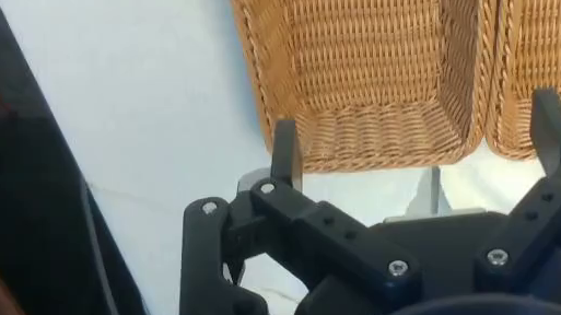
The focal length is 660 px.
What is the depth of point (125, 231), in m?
0.781
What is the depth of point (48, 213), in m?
1.335
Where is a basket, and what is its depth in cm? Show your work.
Pixel: (367, 32)
Edge pixels: (245, 54), (493, 54)
Size in pixels = 493 - 245 = 248 px
Actual size: about 19.7 cm
Distance = focal length * actual size / size in pixels = 660 * 19.7 / 248 = 52.4 cm
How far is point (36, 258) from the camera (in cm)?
129.7
